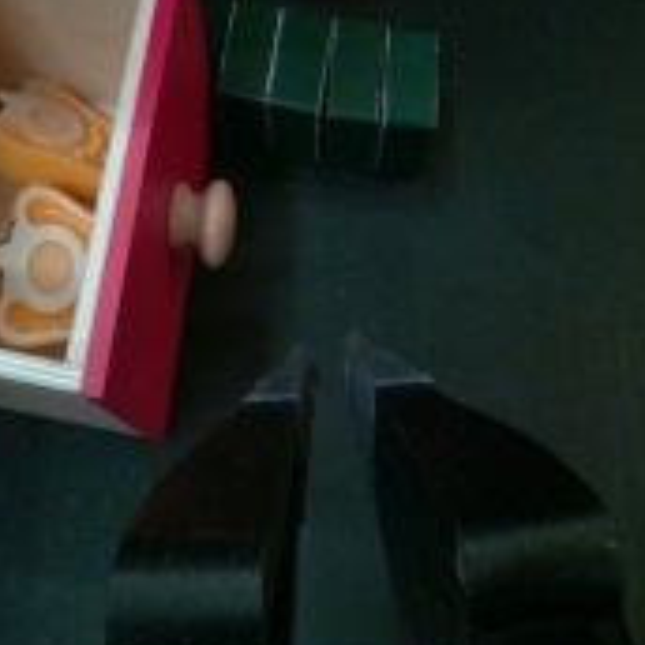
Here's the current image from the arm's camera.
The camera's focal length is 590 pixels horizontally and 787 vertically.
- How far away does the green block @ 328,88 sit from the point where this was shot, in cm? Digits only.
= 23.1
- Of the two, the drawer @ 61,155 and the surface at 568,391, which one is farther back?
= surface at 568,391
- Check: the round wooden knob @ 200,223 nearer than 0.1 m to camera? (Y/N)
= N.
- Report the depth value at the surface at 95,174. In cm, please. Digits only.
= 21.6
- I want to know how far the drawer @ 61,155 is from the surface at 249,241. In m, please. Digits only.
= 0.079
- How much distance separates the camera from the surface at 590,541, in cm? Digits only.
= 7.3
